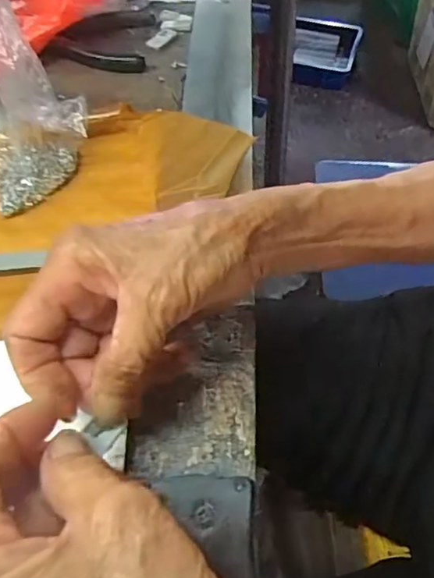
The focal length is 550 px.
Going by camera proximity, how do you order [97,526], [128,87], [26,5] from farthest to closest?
[26,5]
[128,87]
[97,526]

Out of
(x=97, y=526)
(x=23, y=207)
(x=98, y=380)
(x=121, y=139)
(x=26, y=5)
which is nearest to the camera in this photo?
(x=97, y=526)

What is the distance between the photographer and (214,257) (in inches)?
8.93

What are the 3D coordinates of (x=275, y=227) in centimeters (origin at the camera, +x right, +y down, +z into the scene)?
(2.8, -2.8, 24.8)

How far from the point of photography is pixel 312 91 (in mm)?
1662

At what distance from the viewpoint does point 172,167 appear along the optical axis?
36.0 centimetres

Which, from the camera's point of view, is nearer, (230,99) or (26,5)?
(230,99)

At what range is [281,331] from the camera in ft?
1.235

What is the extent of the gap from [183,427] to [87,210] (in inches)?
6.31

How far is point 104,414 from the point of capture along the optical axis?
0.229 m

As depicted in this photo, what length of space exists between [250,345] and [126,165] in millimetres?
166

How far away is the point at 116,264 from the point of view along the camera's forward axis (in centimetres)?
22.9

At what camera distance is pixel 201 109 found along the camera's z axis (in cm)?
42.8

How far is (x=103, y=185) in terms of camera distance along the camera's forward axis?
37.2cm

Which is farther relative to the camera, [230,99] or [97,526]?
[230,99]

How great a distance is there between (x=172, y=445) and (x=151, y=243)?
9.4 cm

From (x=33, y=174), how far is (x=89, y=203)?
0.139 feet

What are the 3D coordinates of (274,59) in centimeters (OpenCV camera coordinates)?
(9.5, -37.3, 86.9)

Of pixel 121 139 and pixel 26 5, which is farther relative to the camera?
pixel 26 5

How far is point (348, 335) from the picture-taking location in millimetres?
372

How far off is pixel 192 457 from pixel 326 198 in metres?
0.134

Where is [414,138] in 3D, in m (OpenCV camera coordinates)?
(0.585, -0.447, 1.536)

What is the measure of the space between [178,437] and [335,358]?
15.2cm
